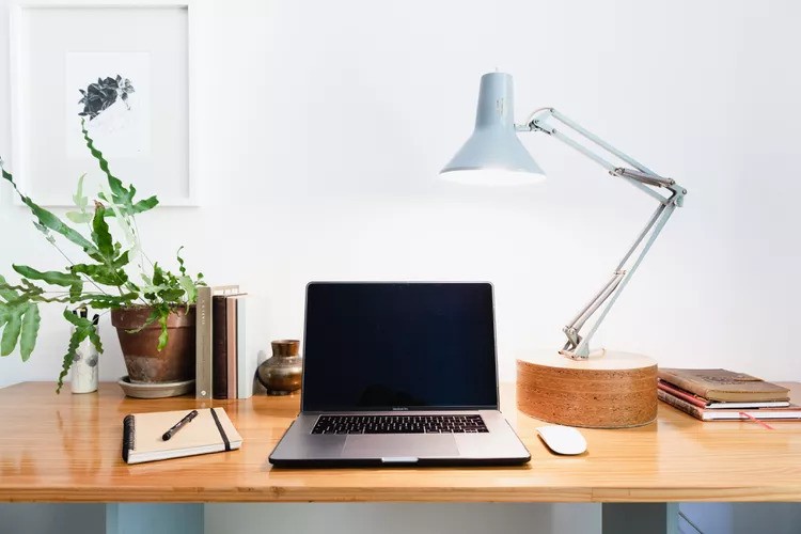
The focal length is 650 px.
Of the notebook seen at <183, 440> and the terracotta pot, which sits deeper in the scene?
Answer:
The terracotta pot.
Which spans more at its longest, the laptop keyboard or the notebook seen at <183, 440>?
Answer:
The laptop keyboard.
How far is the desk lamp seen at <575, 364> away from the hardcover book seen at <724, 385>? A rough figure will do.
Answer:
299 mm.
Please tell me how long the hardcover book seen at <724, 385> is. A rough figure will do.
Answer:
240 mm.
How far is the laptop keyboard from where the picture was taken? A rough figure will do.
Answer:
1102 mm.
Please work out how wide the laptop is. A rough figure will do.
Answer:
351 mm.
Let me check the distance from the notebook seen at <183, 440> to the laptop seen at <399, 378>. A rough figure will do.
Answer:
389 mm.
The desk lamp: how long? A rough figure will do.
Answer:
633 mm.
